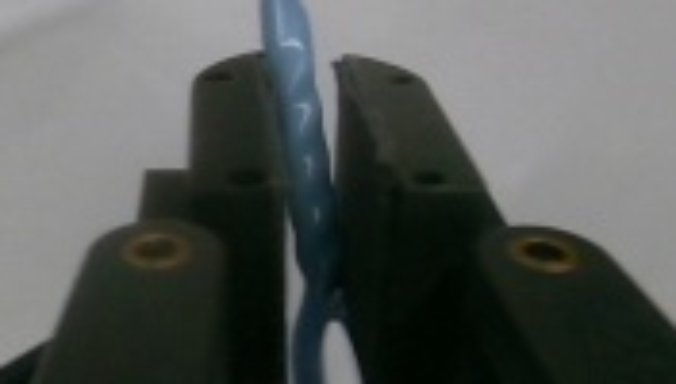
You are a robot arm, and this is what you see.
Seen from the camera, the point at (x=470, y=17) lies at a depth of 20 cm.
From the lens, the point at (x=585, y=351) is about 7 cm away.
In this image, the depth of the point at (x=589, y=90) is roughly 21 cm.
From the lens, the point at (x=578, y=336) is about 7 cm away.
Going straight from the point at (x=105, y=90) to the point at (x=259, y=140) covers 7 cm.
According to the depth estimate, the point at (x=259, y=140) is 10 cm from the camera.
